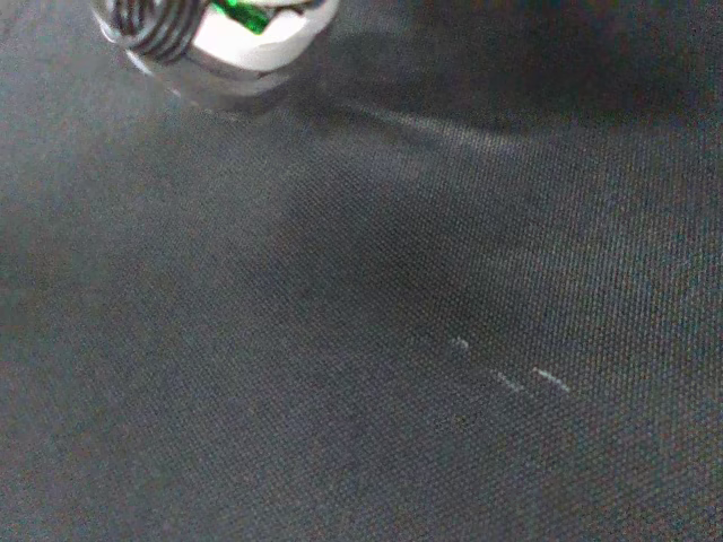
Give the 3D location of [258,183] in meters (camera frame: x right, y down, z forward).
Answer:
(-0.022, -0.019, 0.144)

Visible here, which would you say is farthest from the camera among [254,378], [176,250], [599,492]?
[176,250]

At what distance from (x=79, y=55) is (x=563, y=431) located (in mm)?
156

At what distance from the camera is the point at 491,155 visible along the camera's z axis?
0.425 ft

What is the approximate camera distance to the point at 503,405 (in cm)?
10.6

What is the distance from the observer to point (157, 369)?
0.421 feet

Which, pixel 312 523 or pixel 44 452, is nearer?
pixel 312 523

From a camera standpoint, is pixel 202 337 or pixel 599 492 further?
pixel 202 337

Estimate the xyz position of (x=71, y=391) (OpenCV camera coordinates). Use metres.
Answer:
(-0.055, 0.023, 0.132)

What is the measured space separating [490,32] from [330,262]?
60 mm

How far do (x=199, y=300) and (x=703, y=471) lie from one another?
0.294ft

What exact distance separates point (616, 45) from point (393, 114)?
1.75 inches

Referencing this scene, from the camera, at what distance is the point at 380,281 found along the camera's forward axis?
123mm

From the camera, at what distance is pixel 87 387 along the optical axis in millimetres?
131

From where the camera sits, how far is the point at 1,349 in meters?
0.142

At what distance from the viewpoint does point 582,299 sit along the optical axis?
0.363 feet

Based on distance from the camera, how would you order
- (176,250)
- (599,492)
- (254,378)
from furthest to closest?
(176,250) > (254,378) > (599,492)

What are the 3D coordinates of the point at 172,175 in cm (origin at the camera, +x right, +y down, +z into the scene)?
(-4.2, -2.1, 15.2)

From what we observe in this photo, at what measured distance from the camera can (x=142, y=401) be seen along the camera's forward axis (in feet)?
0.413

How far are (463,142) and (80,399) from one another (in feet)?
0.286

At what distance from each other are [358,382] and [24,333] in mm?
74

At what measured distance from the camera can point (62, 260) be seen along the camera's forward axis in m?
0.149
